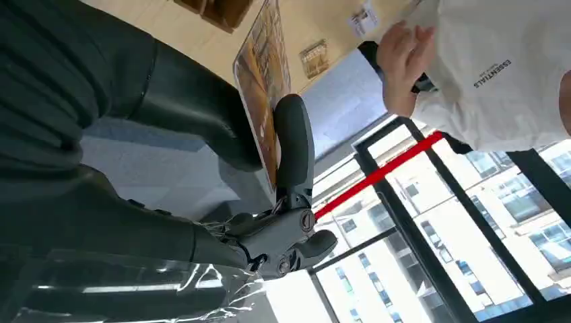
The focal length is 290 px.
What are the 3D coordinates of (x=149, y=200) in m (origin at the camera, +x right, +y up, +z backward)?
(-1.168, -0.320, -2.490)

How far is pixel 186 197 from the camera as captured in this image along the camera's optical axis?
109.70 inches

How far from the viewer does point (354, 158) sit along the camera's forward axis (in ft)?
12.299

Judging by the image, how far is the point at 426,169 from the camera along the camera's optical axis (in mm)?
3283

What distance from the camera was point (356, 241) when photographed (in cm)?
367.1

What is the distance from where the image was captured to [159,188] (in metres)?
2.381

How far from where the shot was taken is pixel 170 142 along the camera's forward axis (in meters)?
1.920

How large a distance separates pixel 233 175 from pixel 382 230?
265.8cm

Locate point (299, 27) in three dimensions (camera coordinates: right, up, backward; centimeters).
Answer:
(2.5, 24.0, -51.2)

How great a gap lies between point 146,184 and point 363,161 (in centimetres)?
247.2

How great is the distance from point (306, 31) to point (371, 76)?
212.2 centimetres

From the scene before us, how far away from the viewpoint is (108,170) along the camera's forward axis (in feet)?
6.130

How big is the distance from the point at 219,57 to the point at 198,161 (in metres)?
1.906

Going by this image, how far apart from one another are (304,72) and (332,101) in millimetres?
1970

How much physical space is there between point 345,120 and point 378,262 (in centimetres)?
177.2

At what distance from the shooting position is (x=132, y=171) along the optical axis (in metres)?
2.001

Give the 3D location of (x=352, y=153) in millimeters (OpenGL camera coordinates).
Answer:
(836, 132, -3666)

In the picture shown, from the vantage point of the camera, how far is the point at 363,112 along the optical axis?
3.077 m
